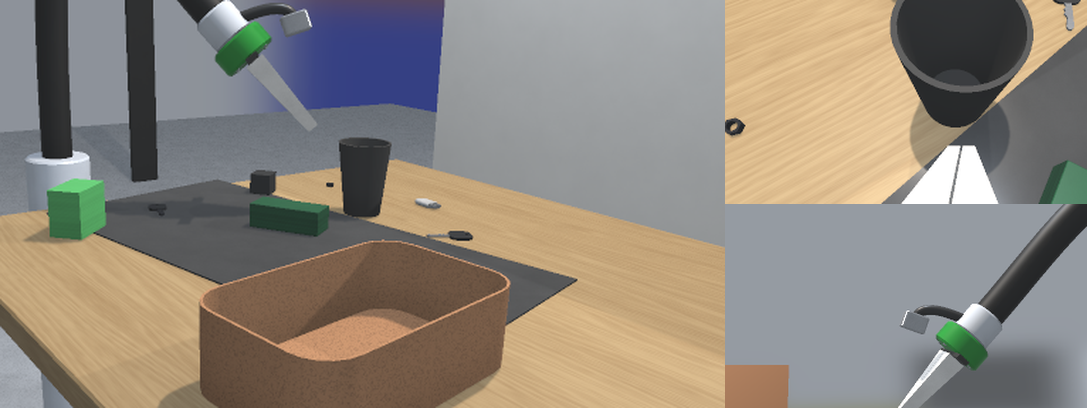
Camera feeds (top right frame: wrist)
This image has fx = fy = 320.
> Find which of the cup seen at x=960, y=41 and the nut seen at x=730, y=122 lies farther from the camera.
nut
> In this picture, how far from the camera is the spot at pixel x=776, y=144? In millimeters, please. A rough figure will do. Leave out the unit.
240
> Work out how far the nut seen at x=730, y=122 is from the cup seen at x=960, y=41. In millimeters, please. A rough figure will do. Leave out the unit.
159
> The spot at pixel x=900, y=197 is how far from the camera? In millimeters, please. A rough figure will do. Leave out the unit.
216
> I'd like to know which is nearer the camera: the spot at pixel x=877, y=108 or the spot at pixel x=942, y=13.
spot at pixel x=942, y=13
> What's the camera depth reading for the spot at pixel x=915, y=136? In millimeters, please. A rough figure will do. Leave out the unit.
231
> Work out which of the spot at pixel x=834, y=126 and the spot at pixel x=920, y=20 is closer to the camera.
spot at pixel x=920, y=20
